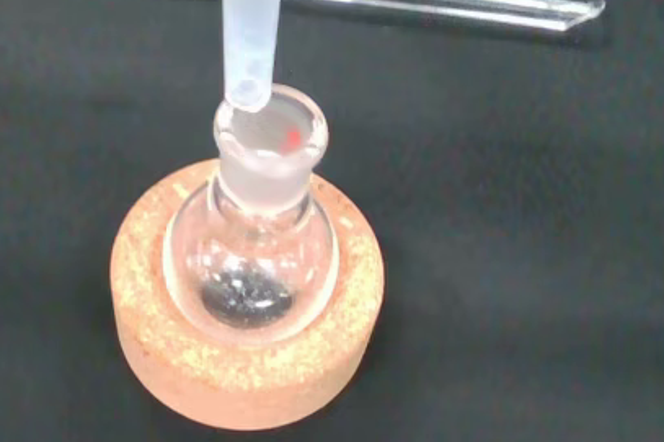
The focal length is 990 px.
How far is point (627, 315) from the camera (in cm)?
32.5
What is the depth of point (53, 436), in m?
0.288
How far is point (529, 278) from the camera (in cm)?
32.8
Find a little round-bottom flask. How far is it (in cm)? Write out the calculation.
Pixel: (250, 253)
Edge pixels: (170, 225), (323, 210)
Apparent span = √((323 - 170)² + (225 - 210)²) = 154 px
Actual span ≈ 4.3 cm
Depth = focal length × actual span / apparent span = 990 × 4.3 / 154 = 27.6 cm
